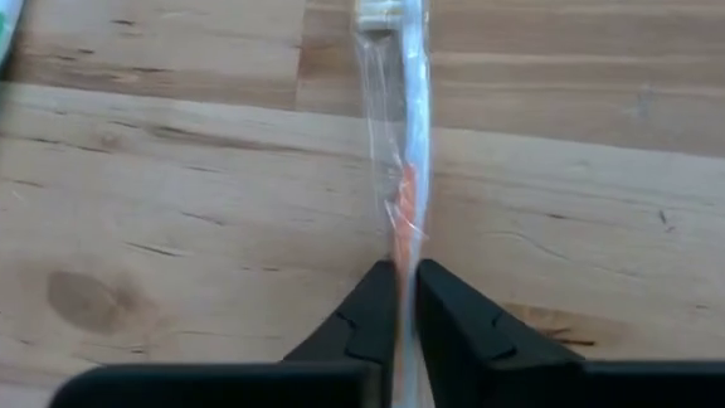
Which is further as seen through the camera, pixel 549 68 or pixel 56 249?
pixel 56 249

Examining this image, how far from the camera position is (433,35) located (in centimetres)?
9.6

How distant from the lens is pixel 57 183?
0.115 metres

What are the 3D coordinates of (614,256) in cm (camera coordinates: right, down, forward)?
(5.5, 1.1, 8.8)

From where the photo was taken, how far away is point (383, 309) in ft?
0.243

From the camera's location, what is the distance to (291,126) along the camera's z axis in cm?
10.3

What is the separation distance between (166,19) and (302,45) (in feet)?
0.129

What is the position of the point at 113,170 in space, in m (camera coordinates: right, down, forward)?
(-0.068, -0.009, 0.112)

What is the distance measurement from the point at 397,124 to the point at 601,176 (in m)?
0.047

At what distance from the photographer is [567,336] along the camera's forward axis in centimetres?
9.0

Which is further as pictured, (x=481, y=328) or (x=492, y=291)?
(x=492, y=291)

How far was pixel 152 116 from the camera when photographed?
11.0cm

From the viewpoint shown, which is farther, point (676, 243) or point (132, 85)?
point (132, 85)

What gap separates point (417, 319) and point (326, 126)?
0.051 m

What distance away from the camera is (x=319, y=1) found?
0.102 metres

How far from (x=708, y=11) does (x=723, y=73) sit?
0.014m

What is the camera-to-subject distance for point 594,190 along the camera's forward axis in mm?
89

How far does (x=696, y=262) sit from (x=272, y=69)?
10.7 cm

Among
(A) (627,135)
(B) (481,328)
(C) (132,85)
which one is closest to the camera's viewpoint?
(B) (481,328)

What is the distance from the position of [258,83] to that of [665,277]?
0.104 m

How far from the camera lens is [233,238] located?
0.105 metres

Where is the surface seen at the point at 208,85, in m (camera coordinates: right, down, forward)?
(-0.040, -0.031, 0.107)

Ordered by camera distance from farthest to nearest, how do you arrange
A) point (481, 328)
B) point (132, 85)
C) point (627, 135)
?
point (132, 85) > point (627, 135) > point (481, 328)
